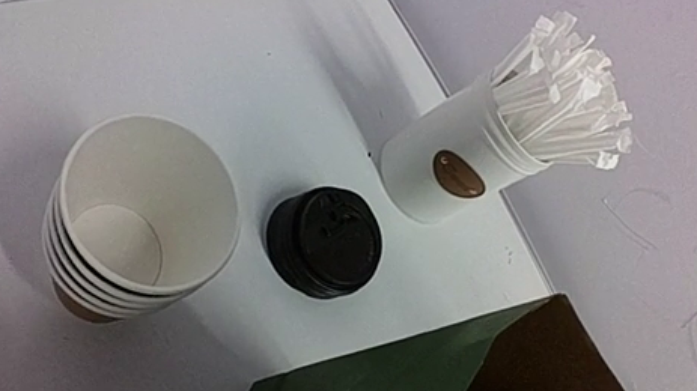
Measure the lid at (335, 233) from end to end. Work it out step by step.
Real size ≈ 8.6 cm
Edges: (314, 191), (362, 286)
Size in the image = sqrt((362 - 314)^2 + (286 - 191)^2) = 106 px
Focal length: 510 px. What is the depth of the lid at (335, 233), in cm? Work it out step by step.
Depth = focal length * real size / size in the image = 510 * 8.6 / 106 = 41.4 cm
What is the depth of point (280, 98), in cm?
47.9
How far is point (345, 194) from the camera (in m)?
0.422
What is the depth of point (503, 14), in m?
0.606
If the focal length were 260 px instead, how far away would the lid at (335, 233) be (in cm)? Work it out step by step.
Depth = focal length * real size / size in the image = 260 * 8.6 / 106 = 21.1 cm
